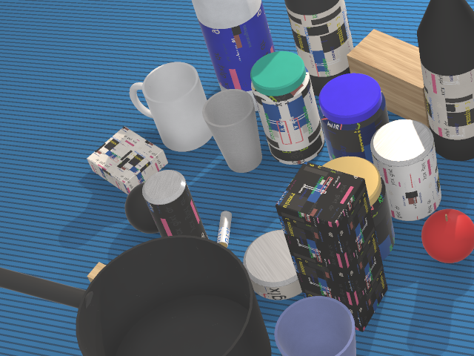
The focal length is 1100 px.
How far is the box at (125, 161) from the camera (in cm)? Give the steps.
Physical size ≈ 7.7 cm
Edge pixels: (105, 179), (149, 142)
Size in the image = sqrt((149 - 105)^2 + (179 - 142)^2) = 57 px
Depth = focal length * physical size / size in the image = 1100 * 7.7 / 57 = 148.6 cm
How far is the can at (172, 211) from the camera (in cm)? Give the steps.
Physical size ≈ 8.1 cm
Edge pixels: (157, 172), (182, 234)
Size in the image = sqrt((182 - 157)^2 + (234 - 172)^2) = 67 px
Depth = focal length * physical size / size in the image = 1100 * 8.1 / 67 = 133.0 cm
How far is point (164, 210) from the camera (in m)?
1.290
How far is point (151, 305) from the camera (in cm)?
133.8
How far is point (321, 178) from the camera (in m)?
1.159
